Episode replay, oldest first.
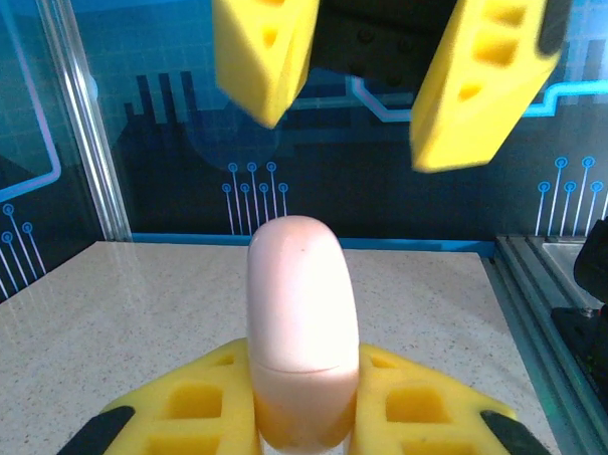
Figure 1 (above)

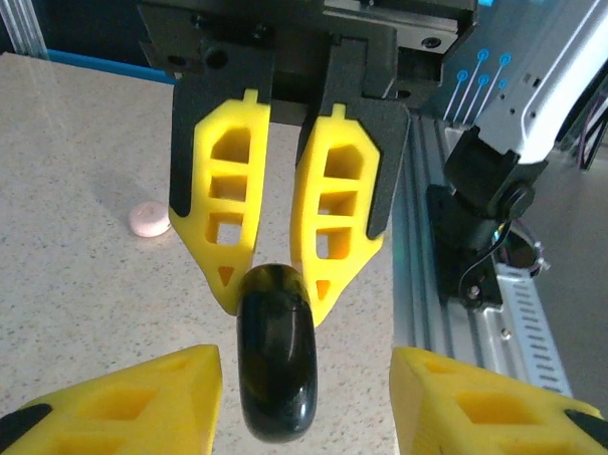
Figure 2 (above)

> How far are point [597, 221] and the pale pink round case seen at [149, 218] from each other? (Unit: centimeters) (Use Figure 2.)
61.0 centimeters
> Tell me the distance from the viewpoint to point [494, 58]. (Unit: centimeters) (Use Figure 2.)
62.9 centimeters
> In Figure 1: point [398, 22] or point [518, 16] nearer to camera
Point [518, 16]
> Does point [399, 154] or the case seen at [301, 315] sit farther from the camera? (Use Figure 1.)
Point [399, 154]
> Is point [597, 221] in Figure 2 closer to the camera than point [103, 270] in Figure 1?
Yes
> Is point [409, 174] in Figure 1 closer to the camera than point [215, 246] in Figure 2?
No
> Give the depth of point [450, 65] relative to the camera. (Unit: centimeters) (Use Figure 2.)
64.7 centimeters
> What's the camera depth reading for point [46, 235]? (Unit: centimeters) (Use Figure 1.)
66.2 centimeters
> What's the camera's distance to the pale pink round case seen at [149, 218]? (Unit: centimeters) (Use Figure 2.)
43.0 centimeters
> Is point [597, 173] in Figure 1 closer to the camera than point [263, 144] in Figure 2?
No
